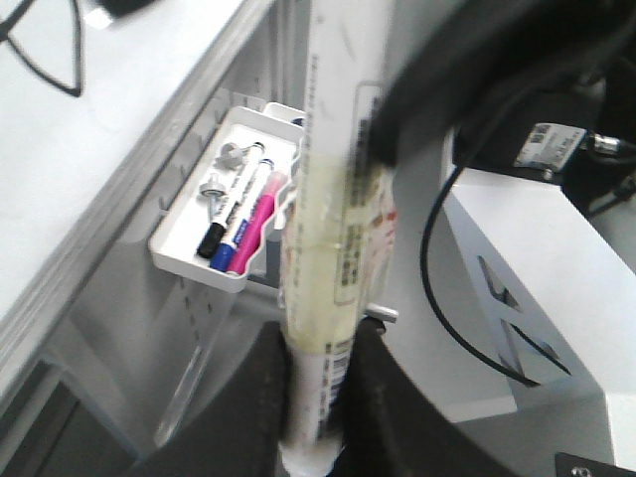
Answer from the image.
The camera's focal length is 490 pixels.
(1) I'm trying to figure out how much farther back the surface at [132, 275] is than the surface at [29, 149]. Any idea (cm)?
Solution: 17.5
